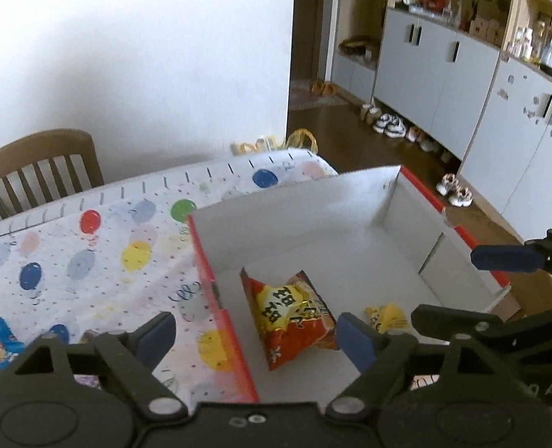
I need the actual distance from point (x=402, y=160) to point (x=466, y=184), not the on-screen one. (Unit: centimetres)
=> 47.6 cm
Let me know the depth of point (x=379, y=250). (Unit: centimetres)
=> 41.2 cm
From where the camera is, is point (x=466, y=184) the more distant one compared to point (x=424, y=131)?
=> no
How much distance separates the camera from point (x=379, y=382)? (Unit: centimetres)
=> 6.6 cm
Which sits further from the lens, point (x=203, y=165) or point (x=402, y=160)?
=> point (x=402, y=160)
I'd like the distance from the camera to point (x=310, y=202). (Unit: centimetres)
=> 35.9 cm
